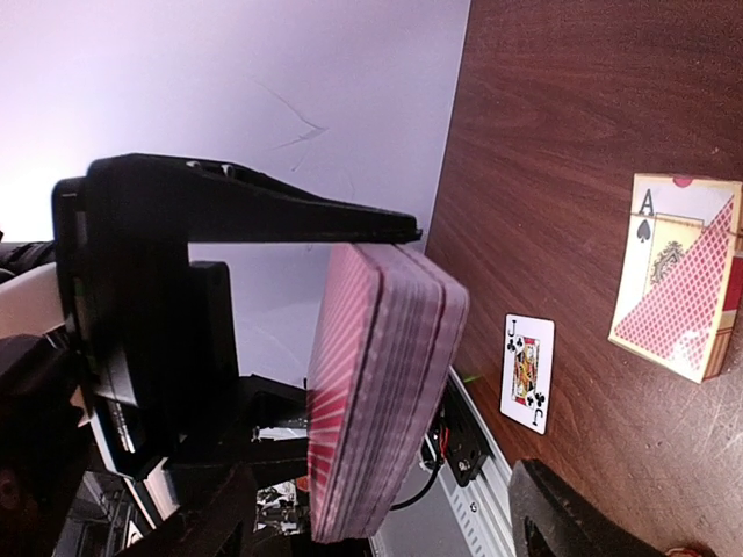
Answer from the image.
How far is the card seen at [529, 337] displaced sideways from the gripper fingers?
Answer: 11.8 cm right
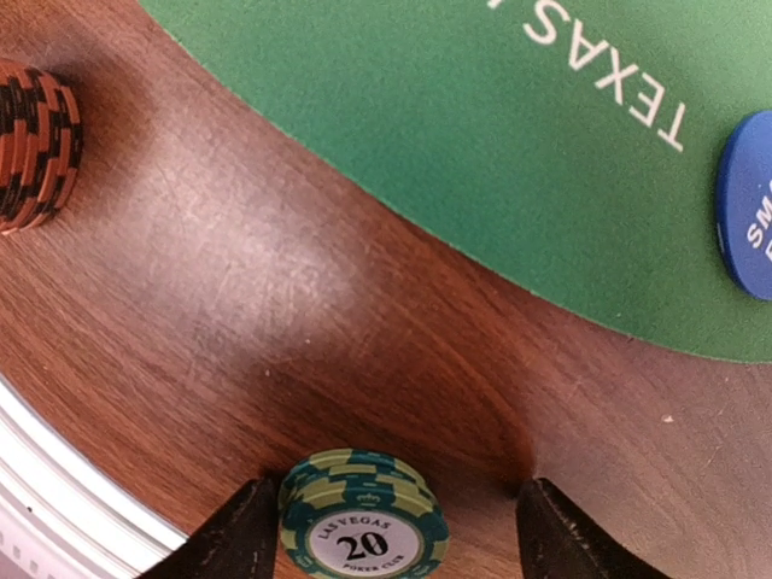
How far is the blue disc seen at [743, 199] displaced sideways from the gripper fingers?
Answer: 7.9 cm right
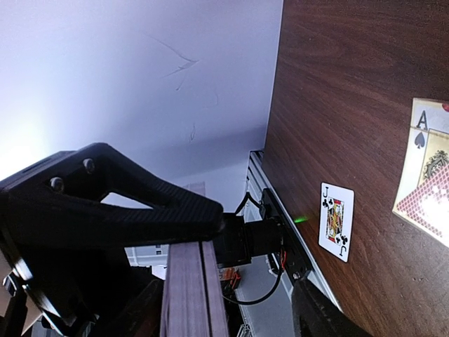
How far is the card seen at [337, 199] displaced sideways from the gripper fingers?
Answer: 12.9 cm right
